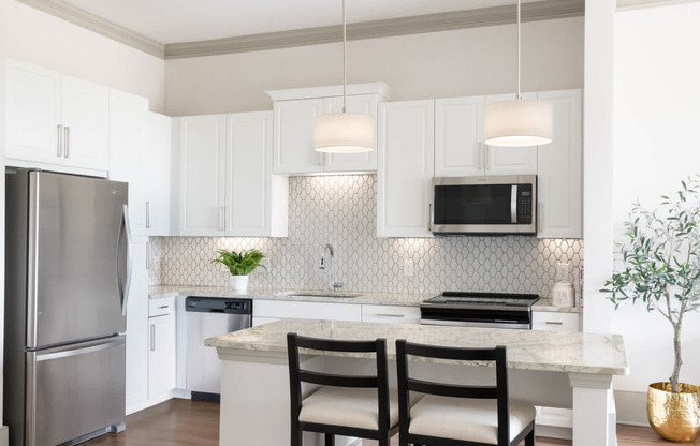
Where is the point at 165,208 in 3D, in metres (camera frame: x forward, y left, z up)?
(5.77, 1.53, 0.12)

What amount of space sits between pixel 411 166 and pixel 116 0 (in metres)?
2.51

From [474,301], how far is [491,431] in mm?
2336

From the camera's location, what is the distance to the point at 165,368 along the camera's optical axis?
217 inches

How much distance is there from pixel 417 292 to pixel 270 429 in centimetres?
264

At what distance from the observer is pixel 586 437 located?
8.39ft

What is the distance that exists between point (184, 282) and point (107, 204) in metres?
1.78

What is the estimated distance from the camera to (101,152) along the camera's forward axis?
4.93 m

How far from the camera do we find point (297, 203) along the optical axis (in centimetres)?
587

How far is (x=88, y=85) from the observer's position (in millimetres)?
4820

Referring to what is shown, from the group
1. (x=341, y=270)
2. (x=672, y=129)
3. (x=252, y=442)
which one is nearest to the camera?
(x=252, y=442)

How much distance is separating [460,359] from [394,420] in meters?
0.44

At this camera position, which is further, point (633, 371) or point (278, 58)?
point (278, 58)

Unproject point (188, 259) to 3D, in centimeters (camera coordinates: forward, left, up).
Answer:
(624, 145, -33)

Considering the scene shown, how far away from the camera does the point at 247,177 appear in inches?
222

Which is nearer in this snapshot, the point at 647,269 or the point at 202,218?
the point at 647,269

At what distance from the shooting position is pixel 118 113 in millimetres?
5109

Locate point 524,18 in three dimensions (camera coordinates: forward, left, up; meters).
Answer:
(5.25, -1.32, 1.54)

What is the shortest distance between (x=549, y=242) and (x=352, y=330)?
7.67 feet

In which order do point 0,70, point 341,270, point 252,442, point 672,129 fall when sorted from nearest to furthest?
point 252,442, point 0,70, point 672,129, point 341,270

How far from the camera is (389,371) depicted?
3.17 metres

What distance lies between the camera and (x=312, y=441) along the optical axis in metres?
3.08

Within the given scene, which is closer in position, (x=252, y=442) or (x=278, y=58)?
(x=252, y=442)
